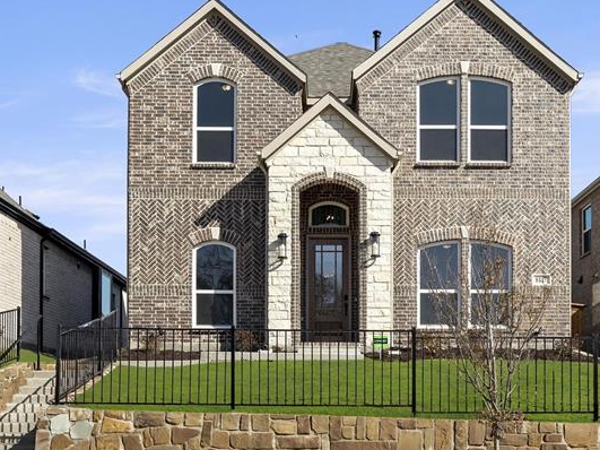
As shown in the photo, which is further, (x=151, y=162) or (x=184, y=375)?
(x=151, y=162)

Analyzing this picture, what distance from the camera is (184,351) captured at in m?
24.9

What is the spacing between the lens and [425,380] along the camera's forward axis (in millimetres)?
19886

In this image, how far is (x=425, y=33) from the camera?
84.7 ft

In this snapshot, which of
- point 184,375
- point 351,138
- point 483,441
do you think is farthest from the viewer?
point 351,138

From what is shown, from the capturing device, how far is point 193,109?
85.6ft

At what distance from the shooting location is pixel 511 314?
13.7 metres

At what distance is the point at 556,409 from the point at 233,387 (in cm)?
484

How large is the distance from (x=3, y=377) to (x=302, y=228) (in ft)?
26.6

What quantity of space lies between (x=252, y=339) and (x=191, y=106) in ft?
18.1

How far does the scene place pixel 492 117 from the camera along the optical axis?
25.8m

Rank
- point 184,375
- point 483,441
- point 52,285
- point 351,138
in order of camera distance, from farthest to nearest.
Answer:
point 52,285 > point 351,138 > point 184,375 > point 483,441

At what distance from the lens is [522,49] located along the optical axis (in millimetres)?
25681

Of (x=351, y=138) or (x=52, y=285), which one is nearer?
(x=351, y=138)

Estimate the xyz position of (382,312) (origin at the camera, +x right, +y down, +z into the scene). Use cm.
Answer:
(174, 184, 2424)

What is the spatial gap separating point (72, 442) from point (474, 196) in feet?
39.9

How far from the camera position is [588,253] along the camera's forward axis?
122ft

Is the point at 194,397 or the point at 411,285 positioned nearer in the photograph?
the point at 194,397

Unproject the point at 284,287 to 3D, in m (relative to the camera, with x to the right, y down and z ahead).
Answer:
(-0.33, 1.32, 24.37)

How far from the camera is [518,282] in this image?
83.0 feet

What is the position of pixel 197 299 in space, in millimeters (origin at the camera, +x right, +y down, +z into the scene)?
(-2283, 1643, 25774)

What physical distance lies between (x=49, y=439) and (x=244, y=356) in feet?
23.3

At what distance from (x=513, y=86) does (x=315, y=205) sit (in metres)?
5.18
